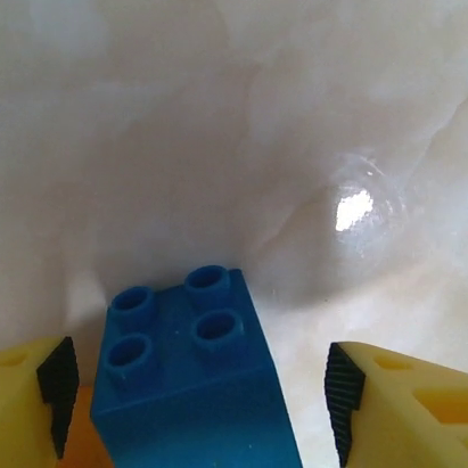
[request] What's the distance from the claw tips to the blue brick seen at (183, 371)? A rough figure will do. Don't use digits.
[reply] Two centimetres
